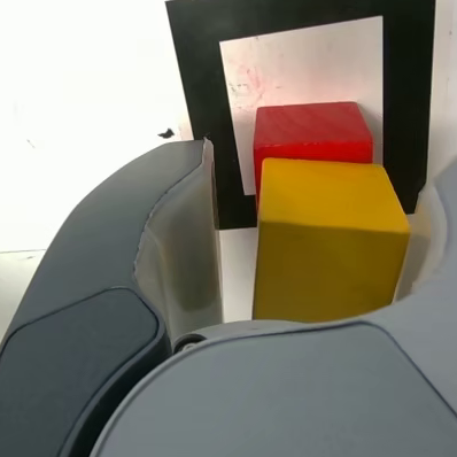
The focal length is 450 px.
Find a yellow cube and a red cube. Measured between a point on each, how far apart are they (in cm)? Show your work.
Yellow cube: pixel (333, 226), depth: about 11.6 cm
Red cube: pixel (306, 131), depth: about 15.8 cm
Offset in the image plane: about 3.0 cm
Depth offset = 15.8 - 11.6 = 4.2 cm
Total distance = sqrt(offset in the image plane^2 + depth offset^2) = sqrt(3.0^2 + 4.2^2) = 5.2 cm
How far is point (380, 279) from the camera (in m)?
0.119
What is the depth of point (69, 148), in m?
0.207
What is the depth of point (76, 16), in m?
0.177
